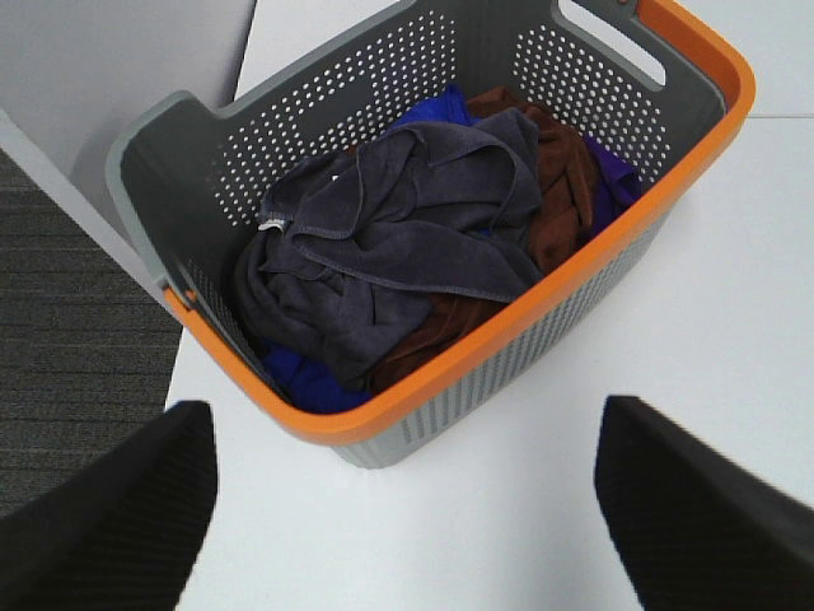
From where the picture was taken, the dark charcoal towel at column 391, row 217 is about 50.2cm away.
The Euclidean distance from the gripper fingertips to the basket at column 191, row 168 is 39.4cm.
